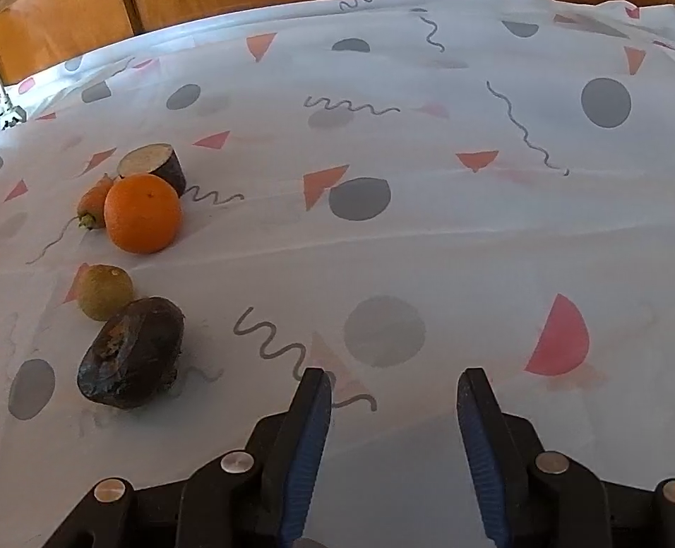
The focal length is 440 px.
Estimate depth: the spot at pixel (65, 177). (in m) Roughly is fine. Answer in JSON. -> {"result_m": 0.28}
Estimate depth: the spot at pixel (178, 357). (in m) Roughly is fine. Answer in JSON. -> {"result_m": 0.17}
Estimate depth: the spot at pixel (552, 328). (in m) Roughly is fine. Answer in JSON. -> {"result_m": 0.15}
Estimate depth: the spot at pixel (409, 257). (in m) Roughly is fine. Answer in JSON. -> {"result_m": 0.18}
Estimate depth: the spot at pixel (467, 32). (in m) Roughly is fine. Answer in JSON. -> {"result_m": 0.28}
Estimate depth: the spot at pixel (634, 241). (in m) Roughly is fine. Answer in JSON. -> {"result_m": 0.17}
